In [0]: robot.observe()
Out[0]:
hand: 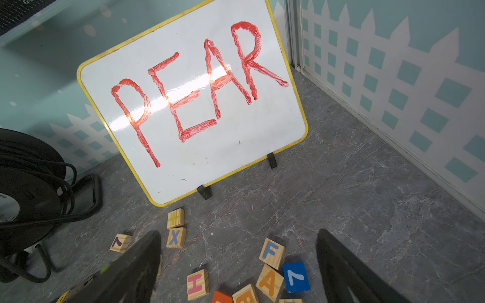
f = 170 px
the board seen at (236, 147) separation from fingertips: 0.25 m
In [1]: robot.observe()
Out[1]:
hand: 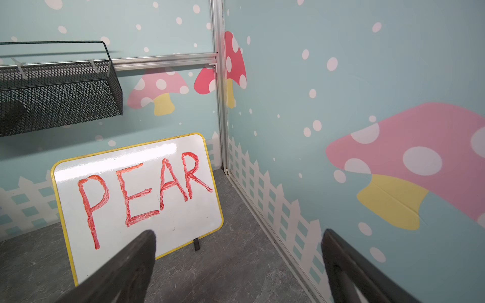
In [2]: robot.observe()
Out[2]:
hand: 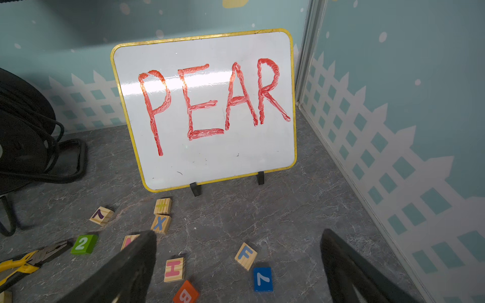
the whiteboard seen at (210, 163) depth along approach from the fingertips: 0.26 m
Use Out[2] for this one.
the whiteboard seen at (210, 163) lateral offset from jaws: 0.07 m left
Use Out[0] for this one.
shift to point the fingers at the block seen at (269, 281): 0.04 m right / 0.18 m down
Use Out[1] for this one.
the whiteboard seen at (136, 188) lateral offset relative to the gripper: 0.27 m left
